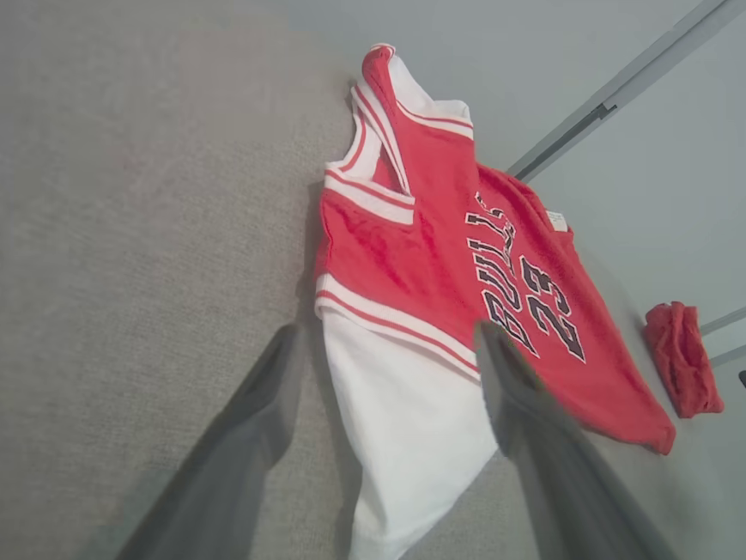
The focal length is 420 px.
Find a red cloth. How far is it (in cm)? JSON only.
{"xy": [675, 339], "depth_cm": 53.4}
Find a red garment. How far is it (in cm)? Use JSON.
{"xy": [445, 253], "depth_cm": 29.6}
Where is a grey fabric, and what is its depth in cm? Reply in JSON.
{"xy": [99, 116], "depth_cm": 17.8}
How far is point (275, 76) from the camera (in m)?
0.284
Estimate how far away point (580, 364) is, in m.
0.367
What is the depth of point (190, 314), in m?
0.167
